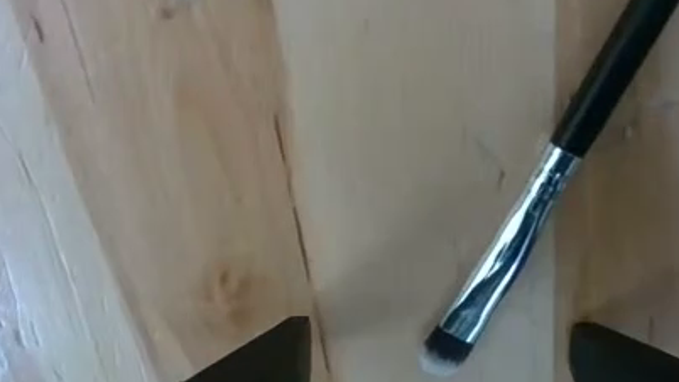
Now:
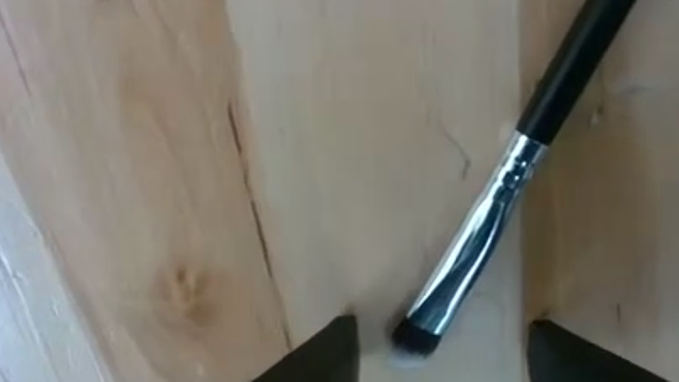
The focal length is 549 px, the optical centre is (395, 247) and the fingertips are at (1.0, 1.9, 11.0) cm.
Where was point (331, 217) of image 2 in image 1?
[370, 226]
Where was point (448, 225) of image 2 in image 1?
[483, 235]
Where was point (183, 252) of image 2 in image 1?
[226, 256]
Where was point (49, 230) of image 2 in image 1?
[105, 233]
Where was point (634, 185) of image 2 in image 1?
[667, 197]
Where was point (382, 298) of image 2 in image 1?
[417, 306]
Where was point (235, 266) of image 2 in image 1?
[275, 270]
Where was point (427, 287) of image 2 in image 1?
[459, 296]
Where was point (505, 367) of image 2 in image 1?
[539, 376]
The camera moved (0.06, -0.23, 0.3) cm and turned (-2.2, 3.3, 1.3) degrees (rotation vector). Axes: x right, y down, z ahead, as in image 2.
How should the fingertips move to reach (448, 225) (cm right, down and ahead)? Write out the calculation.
In image 1: (483, 235)
Lens distortion: small
Corrected for the turn = (483, 235) rotated by (2.2, -3.3, -1.3) degrees = (450, 212)
Disparity in y = 212 - 225 = -13 px
Pixels from centre = 212 - 247 = -35 px
Depth = (focal length * move down - pixels from centre * move ahead) / disparity = (549 * (-0.23) - (-35) * 0.3) / (-13) = (-126.27 - (-10.5)) / (-13) = -115.77 / (-13) = 8.9 cm
Right of the camera = (x - centre x) * depth / focal length = (448 - 395) * 8.9 / 549 = 0.9 cm
Down from the camera = (y - centre y) * depth / focal length = (225 - 247) * 8.9 / 549 = -0.4 cm
From the fingertips = (right, down, depth) - fingertips = (0.9, -0.4, 8.9) - (1.0, 1.9, 11.0) = (-0.1, -2.3, -2.1) cm
Between the fingers? no
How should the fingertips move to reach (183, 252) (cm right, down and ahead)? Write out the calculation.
In image 1: (226, 256)
Lens distortion: small
Corrected for the turn = (226, 256) rotated by (2.2, -3.3, -1.3) degrees = (191, 239)
Disparity in y = 239 - 252 = -13 px
Pixels from centre = 239 - 247 = -8 px
Depth = (focal length * move down - pixels from centre * move ahead) / disparity = (549 * (-0.23) - (-8) * 0.3) / (-13) = (-126.27 - (-2.4)) / (-13) = -123.87 / (-13) = 9.5 cm
Right of the camera = (x - centre x) * depth / focal length = (183 - 395) * 9.5 / 549 = -3.7 cm
Down from the camera = (y - centre y) * depth / focal length = (252 - 247) * 9.5 / 549 = 0.1 cm
From the fingertips = (right, down, depth) - fingertips = (-3.7, 0.1, 9.5) - (1.0, 1.9, 11.0) = (-4.7, -1.8, -1.5) cm
Between the fingers? no
